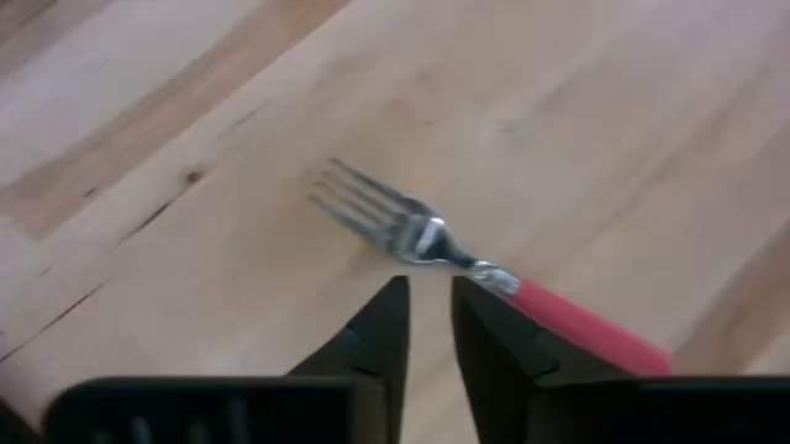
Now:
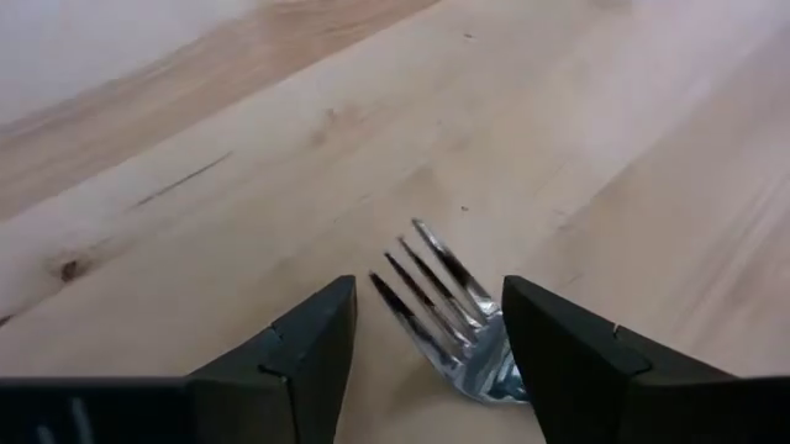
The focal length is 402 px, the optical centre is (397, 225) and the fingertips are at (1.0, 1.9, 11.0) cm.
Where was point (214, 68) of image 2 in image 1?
[250, 43]
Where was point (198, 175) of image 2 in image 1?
[250, 117]
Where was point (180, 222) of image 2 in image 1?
[243, 146]
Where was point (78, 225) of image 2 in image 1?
[190, 152]
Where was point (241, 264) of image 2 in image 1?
[278, 170]
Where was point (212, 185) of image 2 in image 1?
[258, 122]
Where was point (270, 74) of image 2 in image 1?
[288, 40]
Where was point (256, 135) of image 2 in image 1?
[281, 85]
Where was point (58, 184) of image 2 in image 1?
[176, 131]
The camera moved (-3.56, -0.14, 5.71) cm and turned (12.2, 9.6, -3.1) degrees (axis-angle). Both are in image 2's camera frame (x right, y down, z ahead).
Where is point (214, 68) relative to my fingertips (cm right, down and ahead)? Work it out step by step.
Same point in image 1: (250, 43)
Lens distortion: small
Corrected for the turn = (250, 43) rotated by (-12.2, -9.6, 3.1) degrees = (190, 120)
Disparity in y = 120 - 68 = 52 px
Pixels from centre = 120 - 225 = -105 px
Depth = (focal length × move down - pixels from centre × move ahead) / disparity = (402 × (-0.14) - (-105) × 5.71) / 52 = (-56.28 - (-599.55)) / 52 = 543.27 / 52 = 10.4 cm
Right of the camera = (x - centre x) × depth / focal length = (214 - 397) × 10.4 / 402 = -4.7 cm
Down from the camera = (y - centre y) × depth / focal length = (68 - 225) × 10.4 / 402 = -4.1 cm
From the fingertips = (right, down, depth) - fingertips = (-4.7, -4.1, 10.4) - (1.0, 1.9, 11.0) = (-5.7, -6.0, -0.6) cm
Between the fingers? no
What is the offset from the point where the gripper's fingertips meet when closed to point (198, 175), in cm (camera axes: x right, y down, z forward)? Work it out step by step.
Same point in image 1: (250, 117)
Lens distortion: small
Corrected for the turn = (250, 117) rotated by (-12.2, -9.6, 3.1) degrees = (179, 191)
Disparity in x = 179 - 198 = -19 px
Pixels from centre = 179 - 397 = -218 px
Depth = (focal length × move right - pixels from centre × move ahead) / disparity = (402 × (-3.56) - (-218) × 5.71) / (-19) = (-1431.12 - (-1244.78)) / (-19) = -186.34 / (-19) = 9.8 cm
Right of the camera = (x - centre x) × depth / focal length = (198 - 397) × 9.8 / 402 = -4.9 cm
Down from the camera = (y - centre y) × depth / focal length = (175 - 225) × 9.8 / 402 = -1.2 cm
From the fingertips = (right, down, depth) - fingertips = (-4.9, -1.2, 9.8) - (1.0, 1.9, 11.0) = (-5.9, -3.1, -1.2) cm
Between the fingers? no
